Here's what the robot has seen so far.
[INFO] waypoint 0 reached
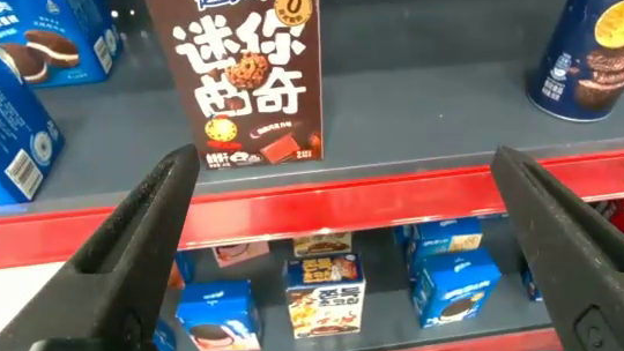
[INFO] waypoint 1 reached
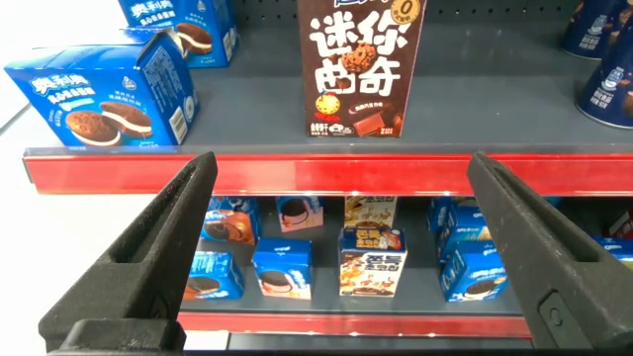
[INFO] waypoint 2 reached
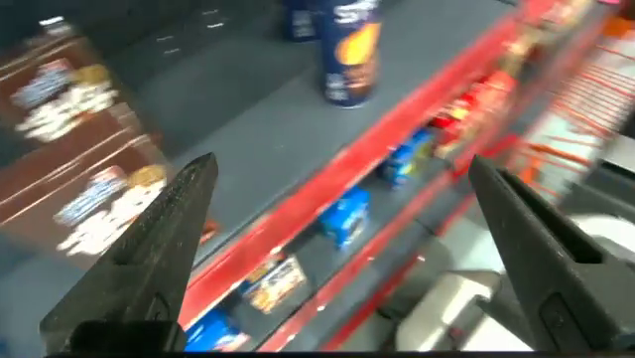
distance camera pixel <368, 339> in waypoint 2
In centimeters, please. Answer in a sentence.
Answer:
The depth is 104.5 cm.
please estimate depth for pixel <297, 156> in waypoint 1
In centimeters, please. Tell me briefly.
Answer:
Approximately 29.4 cm.
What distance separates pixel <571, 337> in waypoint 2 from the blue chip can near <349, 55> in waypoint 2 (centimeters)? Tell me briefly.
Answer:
Close to 29.5 cm.
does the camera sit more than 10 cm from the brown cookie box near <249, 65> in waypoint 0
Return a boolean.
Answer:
true
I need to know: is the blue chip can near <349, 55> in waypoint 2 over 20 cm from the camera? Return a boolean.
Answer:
true
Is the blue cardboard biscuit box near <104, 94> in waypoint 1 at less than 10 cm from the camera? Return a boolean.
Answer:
false
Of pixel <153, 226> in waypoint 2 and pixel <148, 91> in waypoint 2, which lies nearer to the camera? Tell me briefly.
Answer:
Closer: pixel <153, 226> in waypoint 2
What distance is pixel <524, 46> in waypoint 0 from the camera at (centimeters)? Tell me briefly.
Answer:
38.4 cm from the camera.
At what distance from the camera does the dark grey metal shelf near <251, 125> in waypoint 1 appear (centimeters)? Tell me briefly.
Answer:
Roughly 32.5 cm from the viewpoint.
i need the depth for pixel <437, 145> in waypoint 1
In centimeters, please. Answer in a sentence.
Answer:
I'd say 30.0 cm.
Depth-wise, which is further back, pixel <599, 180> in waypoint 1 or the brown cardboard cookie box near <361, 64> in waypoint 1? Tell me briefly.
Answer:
pixel <599, 180> in waypoint 1
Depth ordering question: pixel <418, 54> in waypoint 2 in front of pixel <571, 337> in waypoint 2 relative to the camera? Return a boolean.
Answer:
false
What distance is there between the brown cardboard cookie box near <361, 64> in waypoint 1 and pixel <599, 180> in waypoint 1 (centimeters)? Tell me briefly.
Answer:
Approximately 25.1 cm.
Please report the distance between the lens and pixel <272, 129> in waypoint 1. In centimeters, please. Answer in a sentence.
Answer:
I'd say 32.0 cm.
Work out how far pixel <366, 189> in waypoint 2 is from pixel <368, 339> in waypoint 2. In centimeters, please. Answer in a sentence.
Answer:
My estimate is 56.7 cm.
